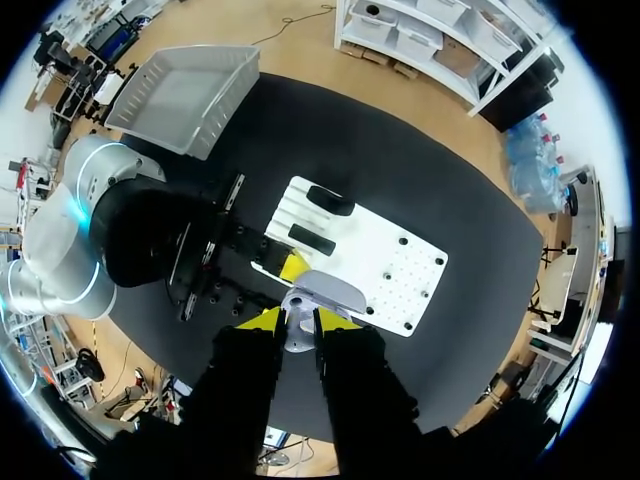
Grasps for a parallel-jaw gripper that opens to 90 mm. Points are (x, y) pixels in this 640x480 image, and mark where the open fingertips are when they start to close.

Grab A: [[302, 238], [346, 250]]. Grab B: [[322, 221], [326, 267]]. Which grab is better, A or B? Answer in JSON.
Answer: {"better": "B", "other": "slips"}

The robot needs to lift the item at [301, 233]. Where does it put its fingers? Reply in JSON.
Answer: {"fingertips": [[305, 252], [317, 226]]}

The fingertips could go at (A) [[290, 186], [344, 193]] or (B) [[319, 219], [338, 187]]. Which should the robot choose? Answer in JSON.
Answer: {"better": "B", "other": "slips"}

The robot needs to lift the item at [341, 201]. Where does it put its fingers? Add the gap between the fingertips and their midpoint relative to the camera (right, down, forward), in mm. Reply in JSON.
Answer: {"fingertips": [[322, 217], [336, 189]], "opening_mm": 48, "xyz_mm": [33, -43, 309]}

